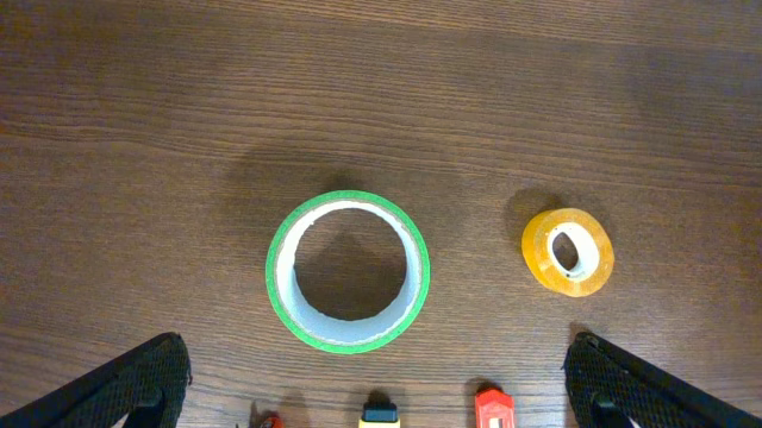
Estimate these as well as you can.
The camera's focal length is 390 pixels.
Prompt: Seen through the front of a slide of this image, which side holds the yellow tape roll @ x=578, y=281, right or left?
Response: right

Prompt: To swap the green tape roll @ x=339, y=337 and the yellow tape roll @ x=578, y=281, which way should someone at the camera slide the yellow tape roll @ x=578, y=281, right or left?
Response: left

